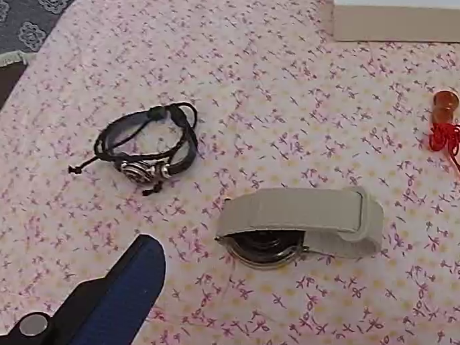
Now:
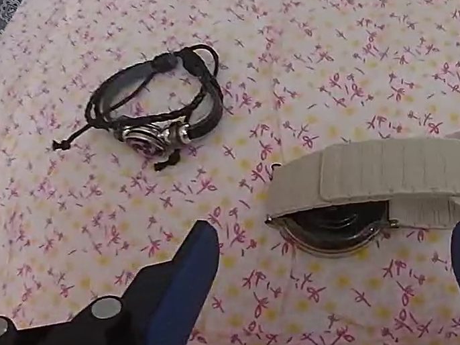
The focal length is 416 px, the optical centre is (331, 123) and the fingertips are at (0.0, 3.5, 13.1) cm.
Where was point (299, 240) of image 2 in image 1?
[238, 255]
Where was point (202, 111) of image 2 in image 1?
[181, 155]
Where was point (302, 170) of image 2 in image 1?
[241, 204]
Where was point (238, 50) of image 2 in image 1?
[214, 108]
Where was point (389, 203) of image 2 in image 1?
[304, 233]
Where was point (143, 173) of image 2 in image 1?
[134, 196]
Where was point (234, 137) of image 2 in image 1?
[202, 176]
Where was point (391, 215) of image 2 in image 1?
[304, 242]
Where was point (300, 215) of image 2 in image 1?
[237, 236]
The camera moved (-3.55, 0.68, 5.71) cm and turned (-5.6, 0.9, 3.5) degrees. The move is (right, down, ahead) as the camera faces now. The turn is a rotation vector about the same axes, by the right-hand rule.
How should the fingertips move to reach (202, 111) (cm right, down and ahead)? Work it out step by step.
Same point in image 1: (181, 155)
Lens distortion: too large to triangulate
Depth by eye ≈ 18.8 cm
Right of the camera ≈ -6.0 cm
Down from the camera ≈ -0.5 cm
From the fingertips = (right, down, depth) − fingertips = (-6.0, -0.5, 18.8) − (0.0, 3.5, 13.1) = (-6.0, -4.0, 5.7) cm
Would closing now pinch that exact spot? no
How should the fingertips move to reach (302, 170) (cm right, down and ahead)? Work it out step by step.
Same point in image 1: (241, 204)
Lens distortion: small
Corrected for the turn = (241, 204) rotated by (5.6, -0.9, -3.5) degrees = (239, 168)
Shift in x = 239 − 302 = -63 px
Pixels from centre = 239 − 331 = -92 px
Depth = (focal length × move right − pixels from centre × move ahead) ÷ shift = (416 × (-3.55) − (-92) × 5.71) ÷ (-63) = (-1476.8 − (-525.32)) ÷ (-63) = -951.48 ÷ (-63) = 15.1 cm
Right of the camera = (x − centre x) × depth ÷ focal length = (302 − 331) × 15.1 ÷ 416 = -1.1 cm
Down from the camera = (y − centre y) × depth ÷ focal length = (170 − 123) × 15.1 ÷ 416 = 1.7 cm
From the fingertips = (right, down, depth) − fingertips = (-1.1, 1.7, 15.1) − (0.0, 3.5, 13.1) = (-1.1, -1.8, 2.0) cm
Would closing now pinch that exact spot? no
